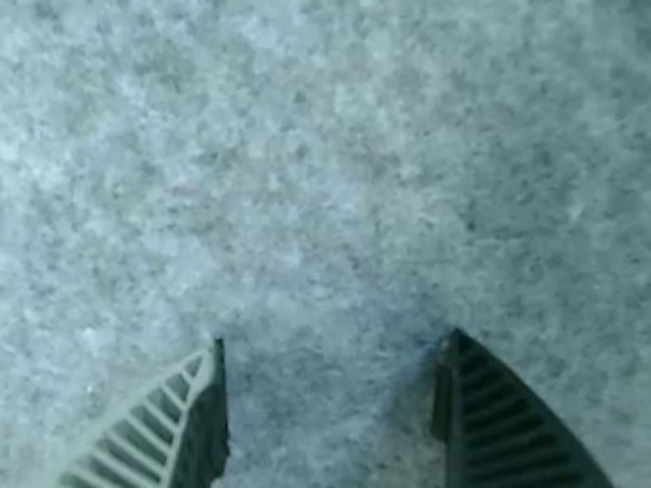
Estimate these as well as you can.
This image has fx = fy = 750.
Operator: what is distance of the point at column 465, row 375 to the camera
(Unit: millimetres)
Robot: 103 mm
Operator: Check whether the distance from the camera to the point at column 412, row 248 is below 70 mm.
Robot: no
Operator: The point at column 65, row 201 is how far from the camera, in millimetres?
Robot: 117 mm
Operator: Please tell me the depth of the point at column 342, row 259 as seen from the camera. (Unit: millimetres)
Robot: 115 mm
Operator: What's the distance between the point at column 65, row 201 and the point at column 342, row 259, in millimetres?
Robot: 44 mm
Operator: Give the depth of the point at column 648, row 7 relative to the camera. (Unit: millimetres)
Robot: 105 mm
